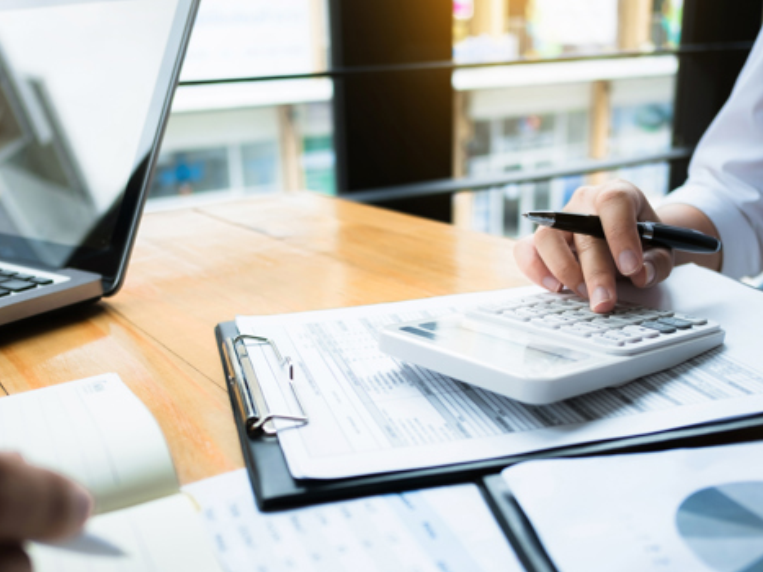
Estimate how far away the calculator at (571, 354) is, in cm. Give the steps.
Edge pixels: (379, 339), (723, 330)
Real size ≈ 17.3 cm
Size in the image = √((723 − 379)² + (339 − 330)²) = 344 px
Focal length ≈ 840 px
Depth = focal length × real size ÷ size in the image = 840 × 17.3 ÷ 344 = 42.2 cm
